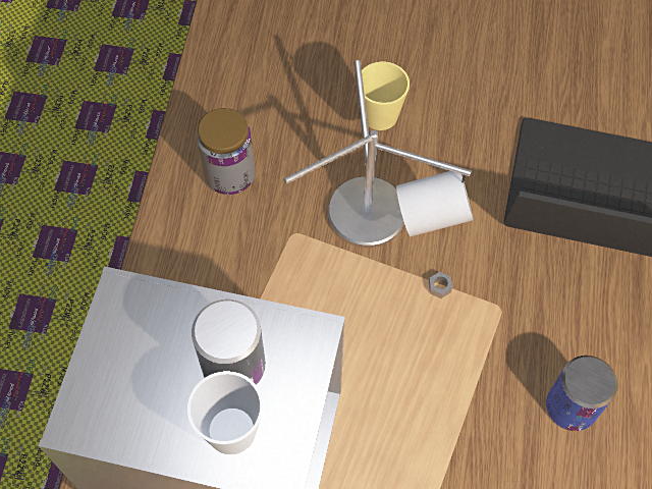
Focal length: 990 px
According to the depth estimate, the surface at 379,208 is 1.54 metres from the camera.
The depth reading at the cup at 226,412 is 1.12 metres.
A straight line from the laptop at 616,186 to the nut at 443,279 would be 0.32 metres long.
